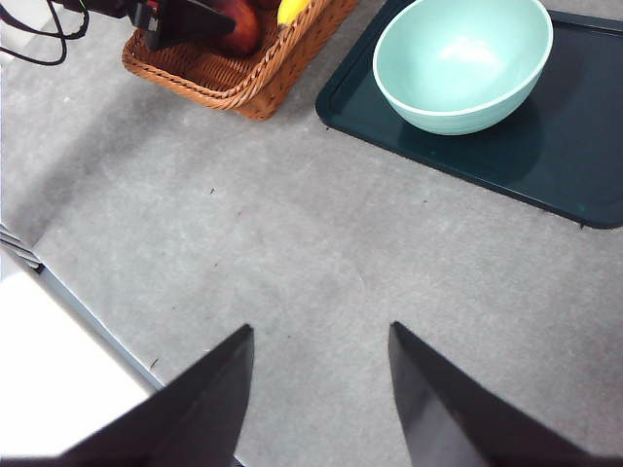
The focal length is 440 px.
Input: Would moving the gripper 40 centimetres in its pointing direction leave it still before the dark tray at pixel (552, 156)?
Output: No
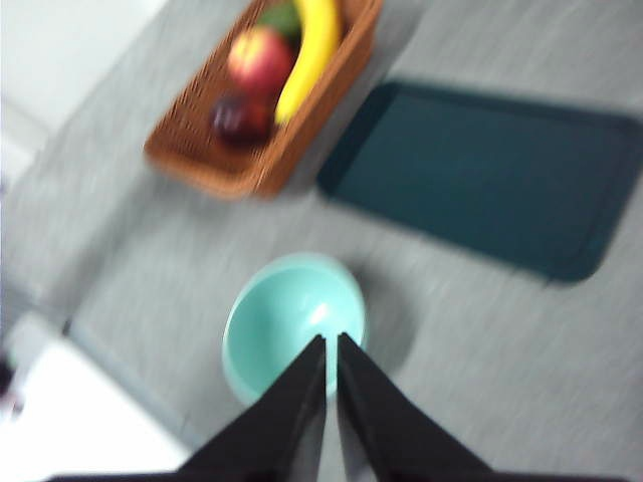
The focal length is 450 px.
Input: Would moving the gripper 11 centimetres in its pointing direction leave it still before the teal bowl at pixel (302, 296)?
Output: Yes
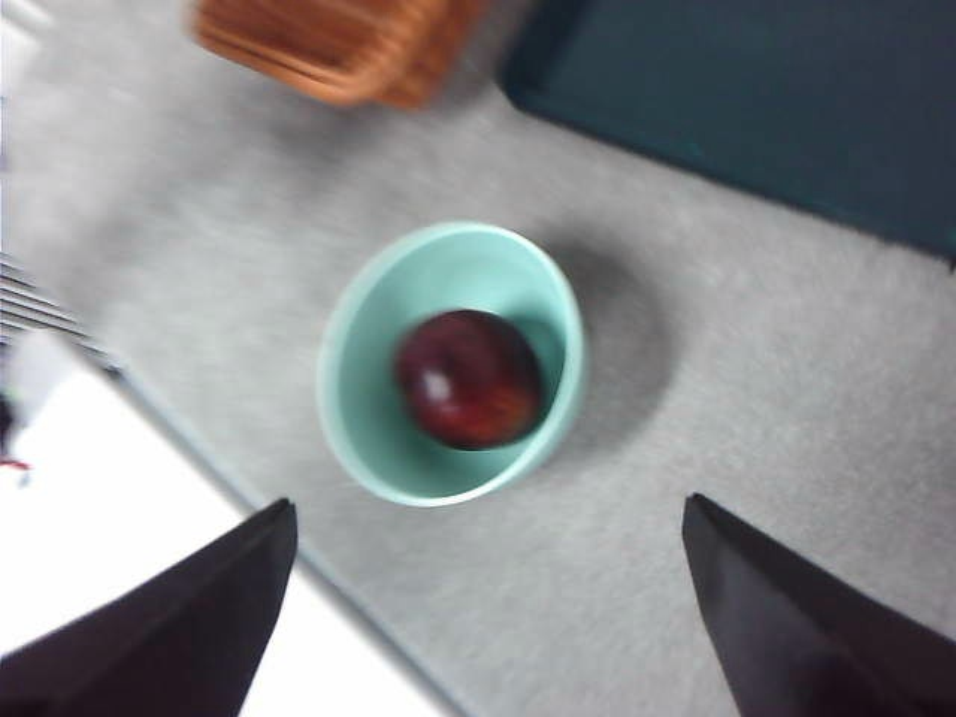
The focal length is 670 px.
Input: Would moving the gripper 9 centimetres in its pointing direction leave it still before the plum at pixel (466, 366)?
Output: Yes
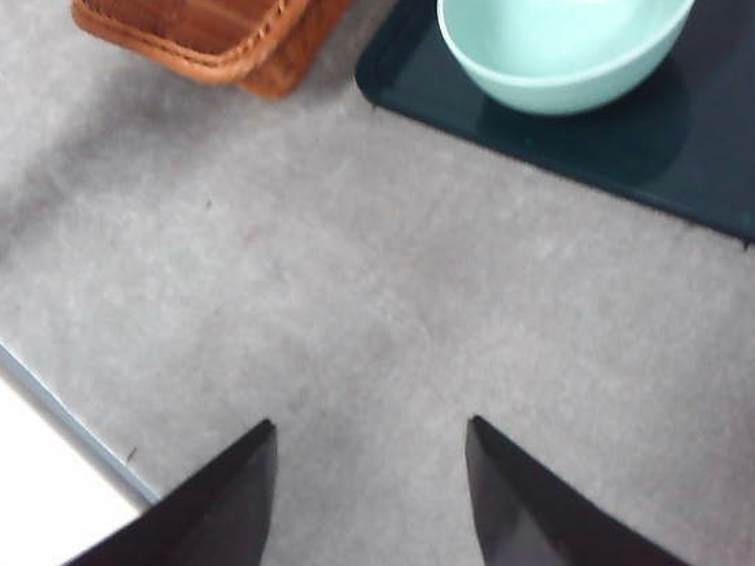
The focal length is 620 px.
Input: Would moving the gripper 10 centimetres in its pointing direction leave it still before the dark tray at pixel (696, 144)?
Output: Yes
